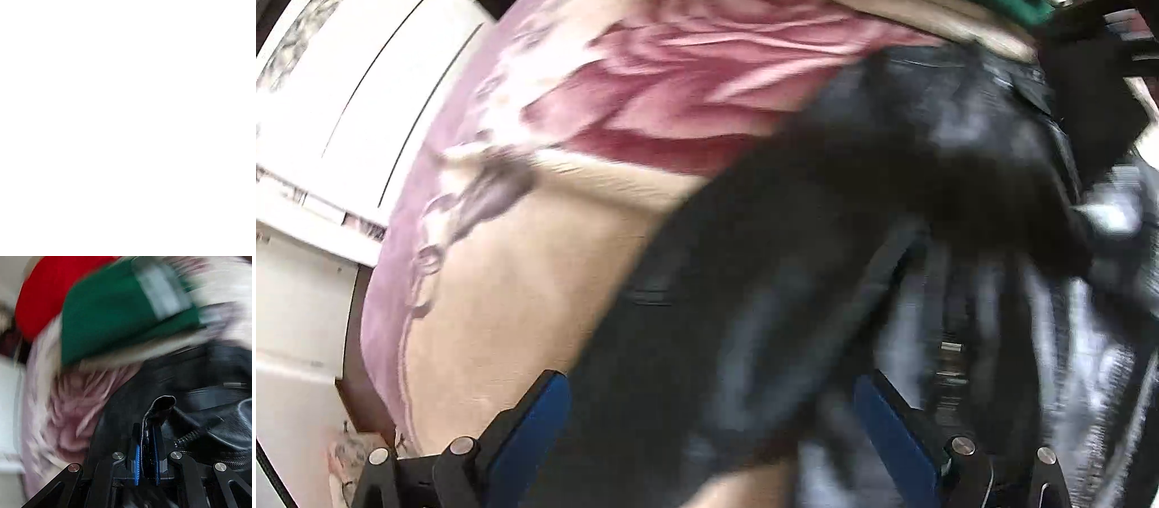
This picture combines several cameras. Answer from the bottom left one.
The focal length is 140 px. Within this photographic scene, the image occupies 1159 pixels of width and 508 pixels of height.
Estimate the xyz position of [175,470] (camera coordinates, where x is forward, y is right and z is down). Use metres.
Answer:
(0.054, 0.022, 0.042)

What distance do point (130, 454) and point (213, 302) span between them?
0.426 m

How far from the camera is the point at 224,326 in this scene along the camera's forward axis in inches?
10.52

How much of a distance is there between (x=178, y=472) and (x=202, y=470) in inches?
0.48

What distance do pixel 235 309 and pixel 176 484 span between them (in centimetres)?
42.4

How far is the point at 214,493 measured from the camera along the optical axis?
3.7 cm

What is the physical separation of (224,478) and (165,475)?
0.027 m

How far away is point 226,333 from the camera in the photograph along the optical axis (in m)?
0.260

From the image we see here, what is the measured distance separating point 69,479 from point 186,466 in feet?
0.177

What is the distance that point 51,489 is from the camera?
4.2 cm

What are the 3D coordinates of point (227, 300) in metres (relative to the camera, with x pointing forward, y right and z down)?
(0.283, 0.276, -0.245)

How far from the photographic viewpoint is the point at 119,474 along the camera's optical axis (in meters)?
0.057

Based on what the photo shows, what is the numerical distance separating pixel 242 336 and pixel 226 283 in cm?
24.1

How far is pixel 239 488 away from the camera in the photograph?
0.104ft

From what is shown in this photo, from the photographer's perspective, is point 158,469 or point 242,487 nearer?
point 242,487

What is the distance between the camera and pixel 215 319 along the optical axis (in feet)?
0.930

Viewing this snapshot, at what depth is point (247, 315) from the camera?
0.242 meters

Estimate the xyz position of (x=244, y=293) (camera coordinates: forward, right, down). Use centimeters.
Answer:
(26.1, 34.7, -29.2)

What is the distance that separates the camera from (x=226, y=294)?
28.9 cm
